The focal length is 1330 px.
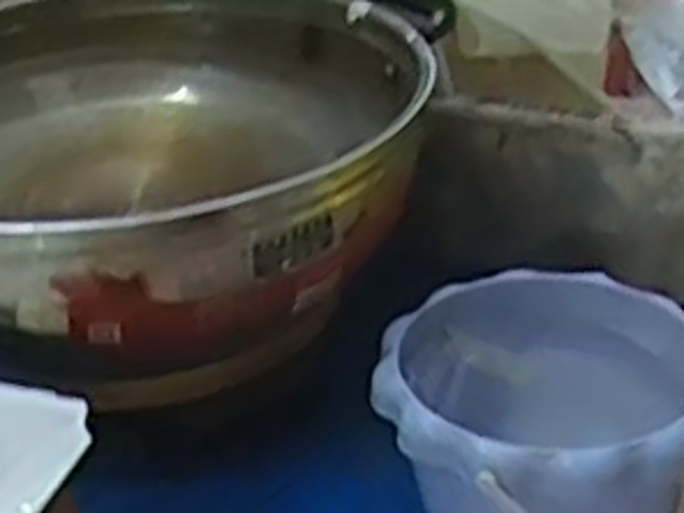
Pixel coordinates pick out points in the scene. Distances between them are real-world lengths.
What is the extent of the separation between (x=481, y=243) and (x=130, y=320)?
356mm

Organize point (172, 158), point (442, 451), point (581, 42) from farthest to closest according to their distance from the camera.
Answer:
point (581, 42) > point (172, 158) > point (442, 451)

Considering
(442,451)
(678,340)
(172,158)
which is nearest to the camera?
(442,451)

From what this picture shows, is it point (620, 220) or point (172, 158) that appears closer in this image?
point (172, 158)

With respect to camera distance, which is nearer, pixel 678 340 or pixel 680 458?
pixel 680 458

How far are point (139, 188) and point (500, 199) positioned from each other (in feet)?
0.823

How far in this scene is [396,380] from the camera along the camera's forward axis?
2.014 ft

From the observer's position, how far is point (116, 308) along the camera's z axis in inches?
23.42

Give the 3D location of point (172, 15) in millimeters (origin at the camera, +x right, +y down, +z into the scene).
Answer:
(-102, -145, 794)

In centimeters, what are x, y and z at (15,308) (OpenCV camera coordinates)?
(-14.8, 2.4, 59.7)

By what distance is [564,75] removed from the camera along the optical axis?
2.715ft

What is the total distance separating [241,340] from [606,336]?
0.181m

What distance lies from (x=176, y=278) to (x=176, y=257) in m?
0.012

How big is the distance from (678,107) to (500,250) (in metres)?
0.147

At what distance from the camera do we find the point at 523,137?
2.705ft

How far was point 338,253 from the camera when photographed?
641mm

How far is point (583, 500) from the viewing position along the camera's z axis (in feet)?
1.877

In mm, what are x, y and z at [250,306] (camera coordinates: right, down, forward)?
(-43, 24, 629)

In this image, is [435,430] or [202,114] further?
[202,114]

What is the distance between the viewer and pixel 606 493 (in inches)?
22.57

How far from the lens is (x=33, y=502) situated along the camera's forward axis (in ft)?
1.664

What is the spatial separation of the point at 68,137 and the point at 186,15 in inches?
4.01

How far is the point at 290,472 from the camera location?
30.99 inches
